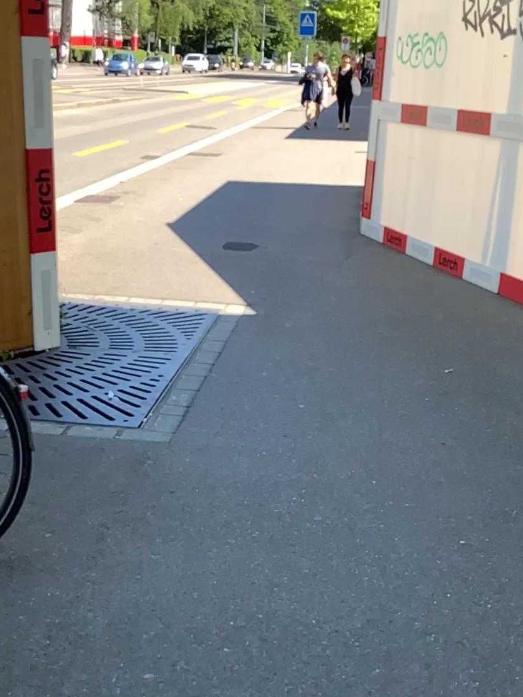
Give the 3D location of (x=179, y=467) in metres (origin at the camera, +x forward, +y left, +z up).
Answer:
(3.63, 0.30, -0.43)

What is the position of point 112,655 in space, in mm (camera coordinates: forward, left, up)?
(2464, 368, -763)

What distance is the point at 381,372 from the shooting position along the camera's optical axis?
476 cm

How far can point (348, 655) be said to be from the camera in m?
2.50

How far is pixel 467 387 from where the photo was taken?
460 centimetres

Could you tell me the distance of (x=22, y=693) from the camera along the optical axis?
2.30 m

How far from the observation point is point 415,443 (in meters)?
3.92

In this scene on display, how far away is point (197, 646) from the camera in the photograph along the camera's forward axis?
2523mm

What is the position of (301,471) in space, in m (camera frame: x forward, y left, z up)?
(3.63, -0.15, -0.45)

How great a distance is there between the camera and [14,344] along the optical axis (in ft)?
16.3

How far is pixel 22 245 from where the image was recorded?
4.94 meters

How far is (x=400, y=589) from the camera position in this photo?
282cm
